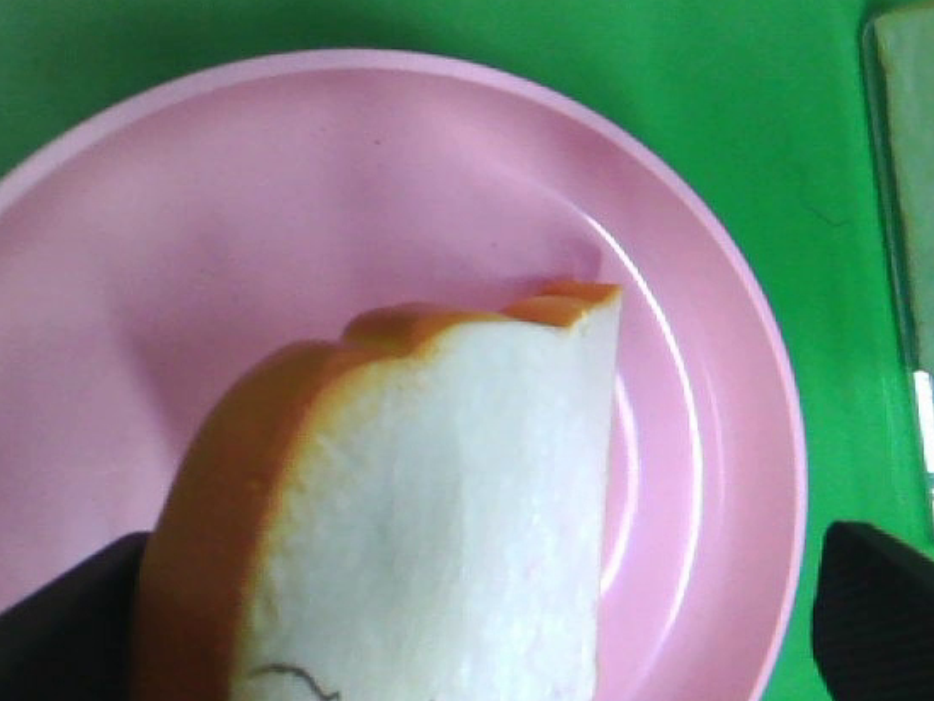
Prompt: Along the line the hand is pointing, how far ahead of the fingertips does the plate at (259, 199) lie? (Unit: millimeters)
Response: 74

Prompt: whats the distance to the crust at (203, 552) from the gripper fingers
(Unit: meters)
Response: 0.043

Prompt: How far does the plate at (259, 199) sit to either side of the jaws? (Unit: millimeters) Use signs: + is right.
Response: -48

